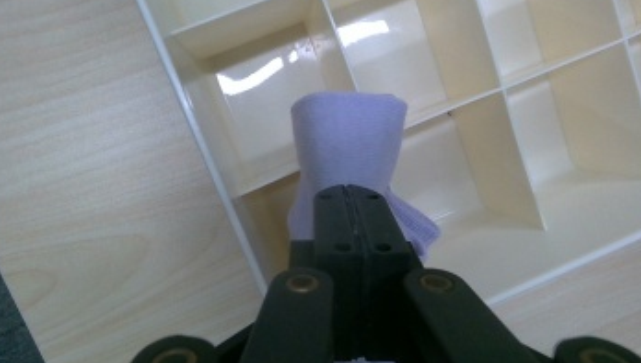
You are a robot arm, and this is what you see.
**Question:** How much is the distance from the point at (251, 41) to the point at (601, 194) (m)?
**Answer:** 0.177 m

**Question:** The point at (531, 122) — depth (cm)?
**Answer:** About 21.9 cm.

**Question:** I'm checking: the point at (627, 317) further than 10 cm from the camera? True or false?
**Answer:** True.

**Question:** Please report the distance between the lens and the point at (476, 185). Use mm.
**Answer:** It's roughly 216 mm from the lens.

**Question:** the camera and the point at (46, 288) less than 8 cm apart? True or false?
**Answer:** False.

